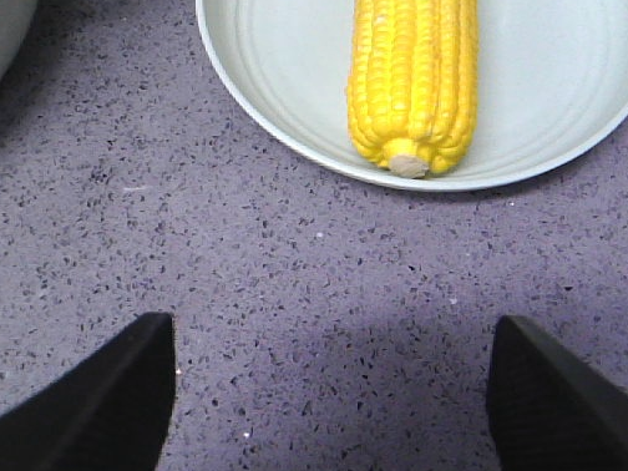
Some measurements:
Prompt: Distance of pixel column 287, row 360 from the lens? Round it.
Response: 22 cm

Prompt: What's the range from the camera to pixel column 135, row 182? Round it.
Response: 25 cm

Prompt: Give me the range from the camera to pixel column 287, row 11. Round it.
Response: 28 cm

